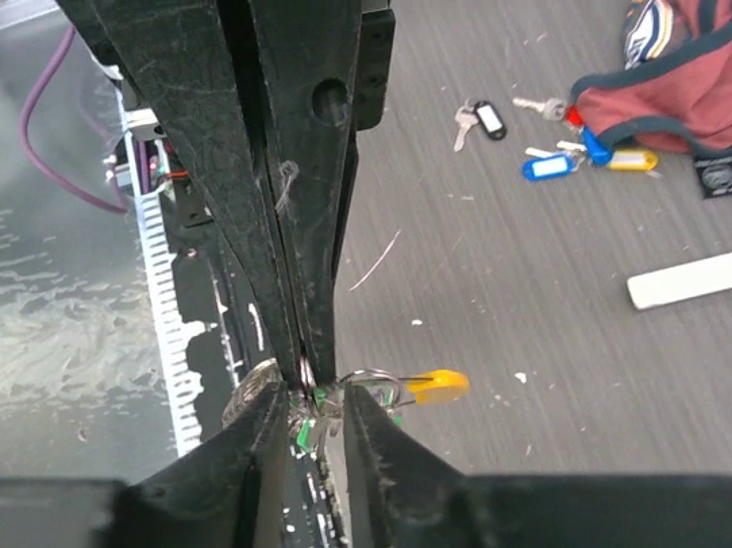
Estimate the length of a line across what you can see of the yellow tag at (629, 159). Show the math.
Real size ≈ 4.2 cm
Endpoints: (611, 159), (657, 159)
Apparent size = 657 - 611 = 46 px
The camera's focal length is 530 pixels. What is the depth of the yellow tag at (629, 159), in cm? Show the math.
Depth = focal length * real size / apparent size = 530 * 4.2 / 46 = 48.4 cm
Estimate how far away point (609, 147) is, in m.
0.502
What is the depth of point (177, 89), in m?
0.103
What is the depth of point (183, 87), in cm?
10.3
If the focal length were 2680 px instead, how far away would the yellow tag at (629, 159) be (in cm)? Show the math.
Depth = focal length * real size / apparent size = 2680 * 4.2 / 46 = 244.7 cm
